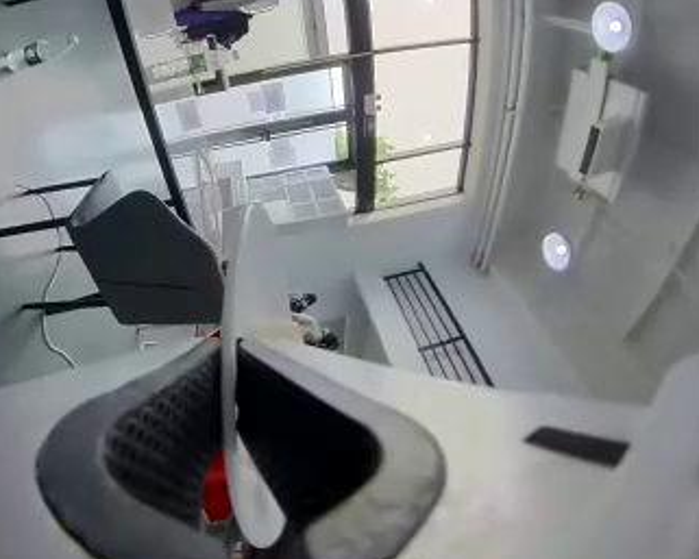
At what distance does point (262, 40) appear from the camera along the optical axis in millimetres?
3284

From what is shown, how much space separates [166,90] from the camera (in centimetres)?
72.4

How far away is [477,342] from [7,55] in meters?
6.321

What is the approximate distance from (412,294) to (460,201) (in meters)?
1.823

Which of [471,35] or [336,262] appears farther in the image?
[336,262]

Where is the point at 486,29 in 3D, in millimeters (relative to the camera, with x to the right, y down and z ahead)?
(2293, -3358, 4059)

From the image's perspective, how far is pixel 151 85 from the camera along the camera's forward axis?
0.595 metres

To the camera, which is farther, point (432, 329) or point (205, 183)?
point (432, 329)

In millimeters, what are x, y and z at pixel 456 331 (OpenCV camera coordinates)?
(1725, 867, 5779)

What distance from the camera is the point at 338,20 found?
3.469 meters

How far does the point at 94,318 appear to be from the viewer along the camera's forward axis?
1398mm

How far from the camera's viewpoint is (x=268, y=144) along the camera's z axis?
431.8cm

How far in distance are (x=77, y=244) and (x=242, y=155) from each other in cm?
405.2

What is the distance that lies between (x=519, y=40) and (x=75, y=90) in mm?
5315

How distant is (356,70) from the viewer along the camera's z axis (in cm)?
396.9

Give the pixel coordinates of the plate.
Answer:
(247,470)

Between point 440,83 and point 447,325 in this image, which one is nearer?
point 440,83

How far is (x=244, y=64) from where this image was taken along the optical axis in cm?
340.7
